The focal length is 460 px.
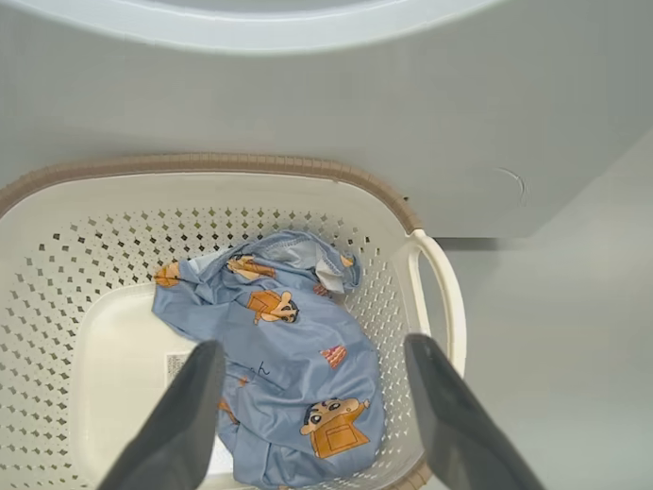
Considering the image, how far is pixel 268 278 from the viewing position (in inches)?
14.74

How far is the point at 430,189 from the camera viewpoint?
1.240 feet

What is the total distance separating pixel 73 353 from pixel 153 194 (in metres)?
0.155

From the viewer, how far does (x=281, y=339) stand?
1.134 ft

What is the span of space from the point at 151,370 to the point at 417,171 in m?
0.268

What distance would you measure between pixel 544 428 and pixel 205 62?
411 millimetres

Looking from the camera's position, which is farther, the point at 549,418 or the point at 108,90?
the point at 549,418

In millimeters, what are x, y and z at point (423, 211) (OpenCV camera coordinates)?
(83, -28, 412)

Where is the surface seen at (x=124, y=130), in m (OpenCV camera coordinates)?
(-0.127, -0.071, 0.285)

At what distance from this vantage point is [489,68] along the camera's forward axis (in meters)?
0.269

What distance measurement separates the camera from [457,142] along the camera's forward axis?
327 mm

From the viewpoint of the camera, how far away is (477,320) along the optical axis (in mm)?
461

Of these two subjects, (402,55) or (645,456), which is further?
(645,456)

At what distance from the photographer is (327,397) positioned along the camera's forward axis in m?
0.328

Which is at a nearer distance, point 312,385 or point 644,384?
point 312,385

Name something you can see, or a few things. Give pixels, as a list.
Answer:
- label sticker [175, 365]

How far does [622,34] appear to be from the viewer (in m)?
0.255

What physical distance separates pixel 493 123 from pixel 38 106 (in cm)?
28.0
